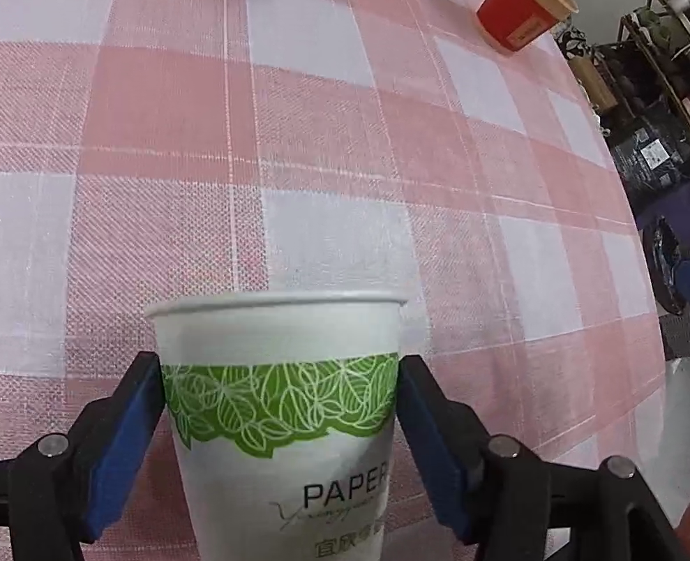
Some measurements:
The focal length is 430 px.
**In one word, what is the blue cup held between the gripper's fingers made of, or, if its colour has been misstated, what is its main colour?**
White

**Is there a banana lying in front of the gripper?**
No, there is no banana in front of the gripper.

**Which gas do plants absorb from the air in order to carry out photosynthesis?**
Plants absorb carbon dioxide from the air in order to carry out photosynthesis.

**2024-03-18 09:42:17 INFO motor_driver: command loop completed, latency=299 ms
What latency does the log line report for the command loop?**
The log line reports a latency of 299 ms.

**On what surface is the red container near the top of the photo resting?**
A checked tablecloth

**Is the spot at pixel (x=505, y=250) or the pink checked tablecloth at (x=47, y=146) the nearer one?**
pink checked tablecloth at (x=47, y=146)

